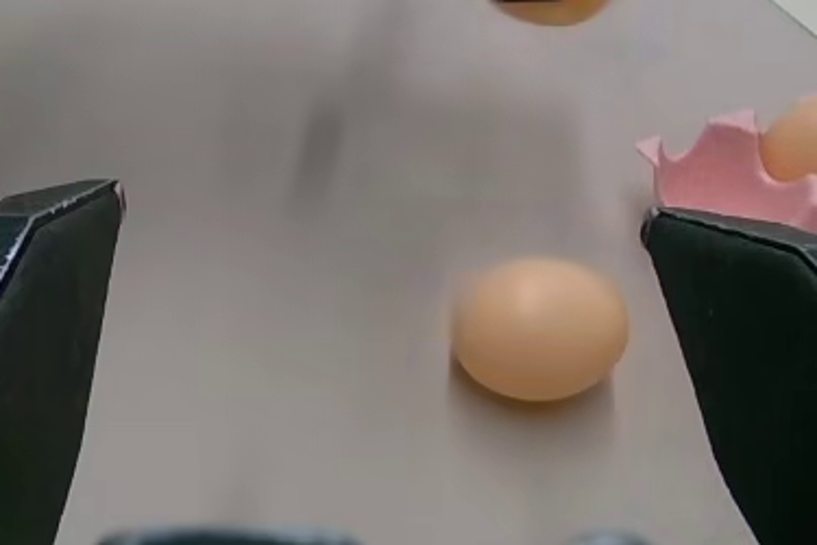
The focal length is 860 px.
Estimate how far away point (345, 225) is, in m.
0.281
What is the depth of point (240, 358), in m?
0.239
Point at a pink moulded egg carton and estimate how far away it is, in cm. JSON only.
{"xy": [713, 177], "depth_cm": 30.1}
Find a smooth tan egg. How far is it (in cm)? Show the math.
Location: (539, 323)
Edges: (452, 330), (628, 330)
Size in the image = 628 - 452 = 176 px
Actual size ≈ 4.7 cm
Depth = focal length × actual size / size in the image = 860 × 4.7 / 176 = 23.0 cm
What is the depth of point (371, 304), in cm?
26.0
